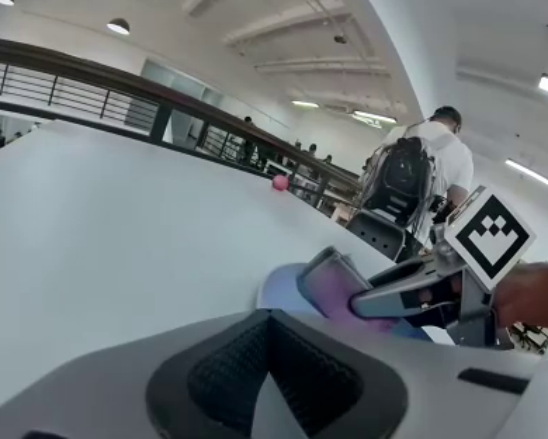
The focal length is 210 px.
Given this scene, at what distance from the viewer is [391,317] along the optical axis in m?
0.210

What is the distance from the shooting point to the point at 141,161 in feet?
1.643

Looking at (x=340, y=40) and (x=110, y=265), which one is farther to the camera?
(x=340, y=40)

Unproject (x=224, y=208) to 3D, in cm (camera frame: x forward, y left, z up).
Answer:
(46.8, 11.2, 2.3)

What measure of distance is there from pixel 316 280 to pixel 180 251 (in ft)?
0.579

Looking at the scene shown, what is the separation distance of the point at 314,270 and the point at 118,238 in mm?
239

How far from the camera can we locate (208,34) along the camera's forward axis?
4.749 meters

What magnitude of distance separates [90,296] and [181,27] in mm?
7114

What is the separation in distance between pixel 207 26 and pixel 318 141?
4.708 metres

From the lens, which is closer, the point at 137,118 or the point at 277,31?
the point at 277,31

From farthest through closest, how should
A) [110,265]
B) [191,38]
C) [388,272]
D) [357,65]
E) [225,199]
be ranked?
[191,38]
[357,65]
[225,199]
[388,272]
[110,265]

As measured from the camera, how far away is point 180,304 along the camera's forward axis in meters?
0.188

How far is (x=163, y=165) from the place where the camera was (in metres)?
0.553

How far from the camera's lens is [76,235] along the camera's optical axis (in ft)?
0.604

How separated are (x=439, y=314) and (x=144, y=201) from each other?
0.446m

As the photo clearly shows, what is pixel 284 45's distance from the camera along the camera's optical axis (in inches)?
171.46

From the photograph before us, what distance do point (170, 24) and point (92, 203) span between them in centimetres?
687.8

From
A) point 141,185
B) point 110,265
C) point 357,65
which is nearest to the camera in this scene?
point 110,265

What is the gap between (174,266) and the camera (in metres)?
0.231

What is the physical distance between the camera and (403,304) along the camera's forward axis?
0.635 ft

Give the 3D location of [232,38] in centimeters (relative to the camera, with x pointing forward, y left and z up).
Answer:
(466.3, 111.7, 500.6)

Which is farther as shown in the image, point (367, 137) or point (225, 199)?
point (367, 137)

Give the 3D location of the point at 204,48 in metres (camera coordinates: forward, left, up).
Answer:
(4.934, 2.014, 4.999)
